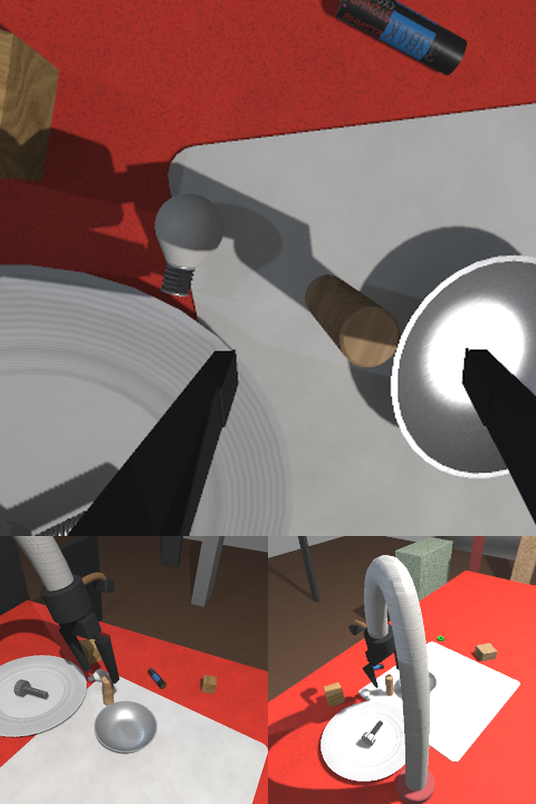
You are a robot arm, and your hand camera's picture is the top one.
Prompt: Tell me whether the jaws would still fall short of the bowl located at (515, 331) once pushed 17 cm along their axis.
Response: No

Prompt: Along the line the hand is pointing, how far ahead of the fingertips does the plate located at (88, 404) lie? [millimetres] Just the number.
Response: 45

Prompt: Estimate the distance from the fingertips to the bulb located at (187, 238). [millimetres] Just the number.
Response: 91

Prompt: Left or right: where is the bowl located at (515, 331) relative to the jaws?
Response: right

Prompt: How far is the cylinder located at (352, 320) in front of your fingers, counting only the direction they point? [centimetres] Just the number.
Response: 1.1

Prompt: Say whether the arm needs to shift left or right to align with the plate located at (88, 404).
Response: left

